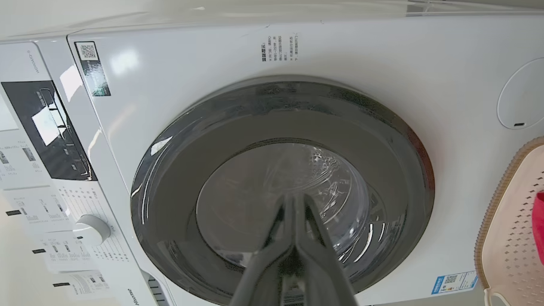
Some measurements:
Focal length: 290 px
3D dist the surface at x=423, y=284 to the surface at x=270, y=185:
44.5 centimeters
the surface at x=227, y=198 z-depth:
49.0 centimeters
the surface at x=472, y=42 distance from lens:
36.1 centimeters
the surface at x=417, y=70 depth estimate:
37.6 centimeters
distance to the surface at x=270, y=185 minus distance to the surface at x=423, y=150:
10.5 centimeters
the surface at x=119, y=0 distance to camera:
68.0 centimeters
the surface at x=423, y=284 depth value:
63.5 centimeters
